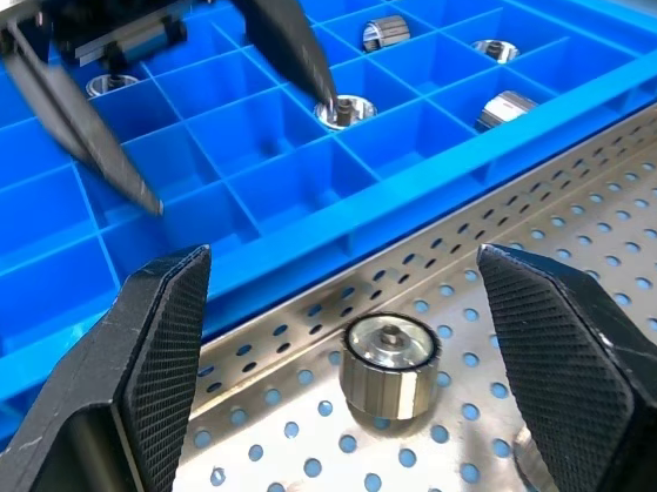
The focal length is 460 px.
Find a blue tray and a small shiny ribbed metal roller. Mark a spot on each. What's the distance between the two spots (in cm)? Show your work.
Blue tray: pixel (31, 244), depth ~ 21.7 cm
Small shiny ribbed metal roller: pixel (388, 31), depth ~ 28.6 cm
Offset in the image plane ~ 22.4 cm
Depth offset = 28.6 - 21.7 = 6.9 cm
Total distance = sqrt(offset in the image plane**2 + depth offset**2) = sqrt(22.4**2 + 6.9**2) = 23.4 cm
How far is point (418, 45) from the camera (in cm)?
27.2
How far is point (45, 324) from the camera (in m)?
0.187
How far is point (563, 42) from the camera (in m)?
0.254
